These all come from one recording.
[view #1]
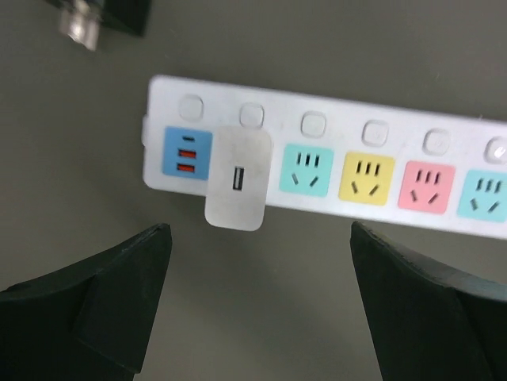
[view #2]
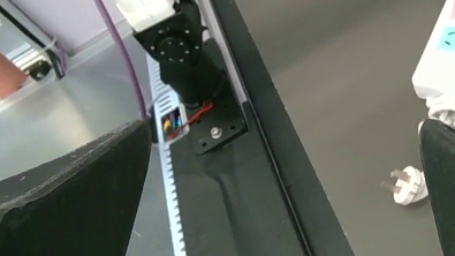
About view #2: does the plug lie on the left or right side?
Right
